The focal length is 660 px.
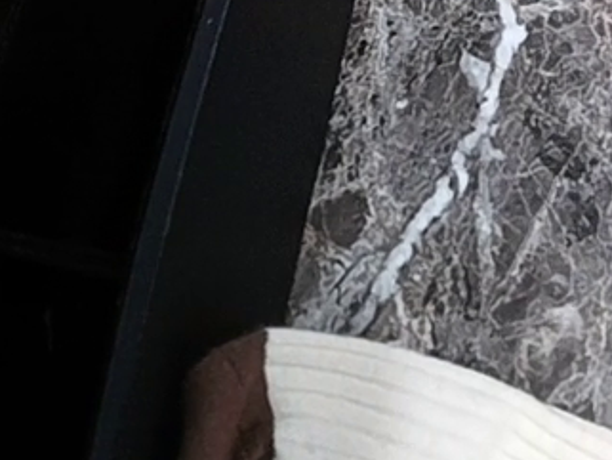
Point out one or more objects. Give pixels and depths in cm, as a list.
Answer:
- box [222, 231]: 13.6 cm

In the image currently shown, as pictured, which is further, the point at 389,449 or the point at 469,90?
the point at 469,90

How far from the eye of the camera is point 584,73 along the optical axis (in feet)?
0.578

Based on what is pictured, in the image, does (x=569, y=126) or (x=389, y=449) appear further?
(x=569, y=126)

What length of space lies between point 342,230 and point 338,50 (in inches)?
2.15

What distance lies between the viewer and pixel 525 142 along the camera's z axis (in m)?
0.177

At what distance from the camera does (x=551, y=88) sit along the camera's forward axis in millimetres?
178

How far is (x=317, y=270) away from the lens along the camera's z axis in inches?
7.27

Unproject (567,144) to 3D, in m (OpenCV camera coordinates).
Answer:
(0.073, -0.025, 0.173)

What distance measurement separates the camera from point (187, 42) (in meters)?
0.125

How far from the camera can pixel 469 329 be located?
169mm

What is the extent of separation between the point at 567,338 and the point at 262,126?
94 mm

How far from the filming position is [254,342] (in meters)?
0.133

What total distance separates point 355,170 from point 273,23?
0.057 meters

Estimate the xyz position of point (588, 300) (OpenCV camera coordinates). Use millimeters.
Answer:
(75, 17, 162)

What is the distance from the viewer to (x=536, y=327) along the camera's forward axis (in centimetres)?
16.4

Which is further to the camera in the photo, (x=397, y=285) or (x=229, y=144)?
(x=397, y=285)
